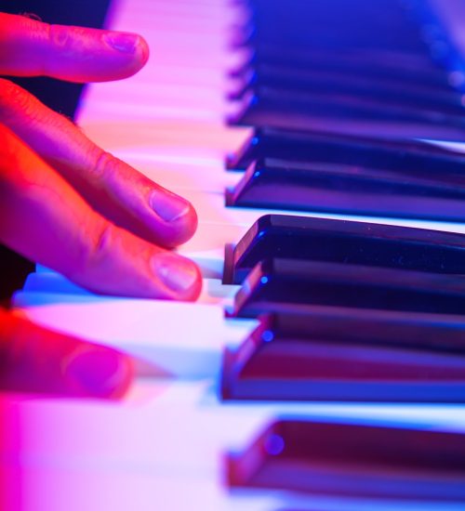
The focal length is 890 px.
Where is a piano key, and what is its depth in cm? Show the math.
Pixel: (133, 325)
Edge pixels: (12, 299), (237, 344)
Span in pixels = √((237 − 12)² + (344 − 299)²) = 229 px
True span ≈ 4.9 cm
Distance = focal length × true span / span in pixels = 890 × 4.9 / 229 = 19.0 cm
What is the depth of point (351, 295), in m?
0.198
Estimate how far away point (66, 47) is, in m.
0.254
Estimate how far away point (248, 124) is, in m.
0.274
